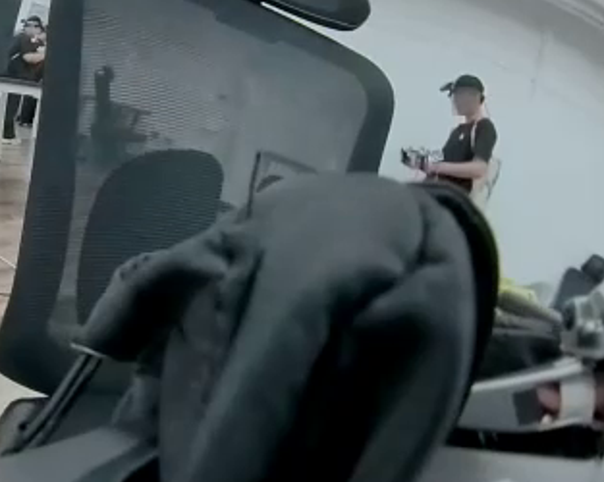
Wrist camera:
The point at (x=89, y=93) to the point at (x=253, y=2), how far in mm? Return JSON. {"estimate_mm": 297}
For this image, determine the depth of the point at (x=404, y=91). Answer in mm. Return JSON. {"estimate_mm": 2431}
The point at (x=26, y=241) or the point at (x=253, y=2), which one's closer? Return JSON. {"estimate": "point at (x=26, y=241)"}
